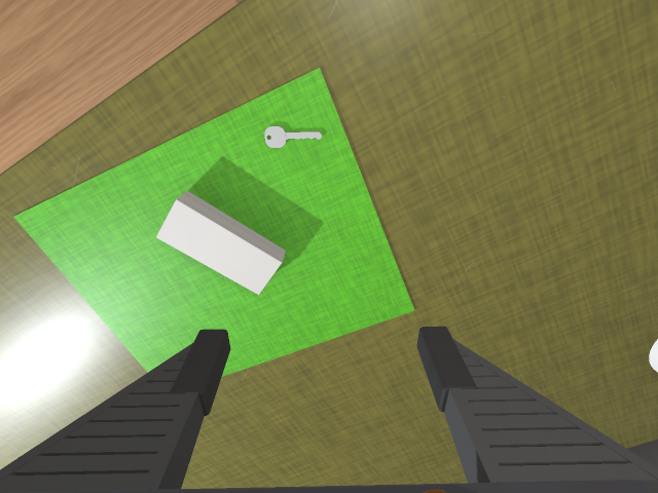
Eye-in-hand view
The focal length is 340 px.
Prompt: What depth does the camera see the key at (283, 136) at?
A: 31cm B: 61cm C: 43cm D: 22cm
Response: A

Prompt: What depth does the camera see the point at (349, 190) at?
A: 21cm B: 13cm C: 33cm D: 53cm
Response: C

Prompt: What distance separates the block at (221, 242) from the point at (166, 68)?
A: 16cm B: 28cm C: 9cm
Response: A

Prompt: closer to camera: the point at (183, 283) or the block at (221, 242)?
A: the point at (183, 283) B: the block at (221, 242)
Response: B

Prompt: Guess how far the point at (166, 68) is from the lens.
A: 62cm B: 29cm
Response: B

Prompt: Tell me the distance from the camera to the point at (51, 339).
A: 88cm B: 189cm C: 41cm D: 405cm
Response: C

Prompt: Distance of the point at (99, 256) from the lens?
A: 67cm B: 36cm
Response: B

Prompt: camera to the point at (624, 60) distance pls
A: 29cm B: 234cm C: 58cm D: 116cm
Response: A

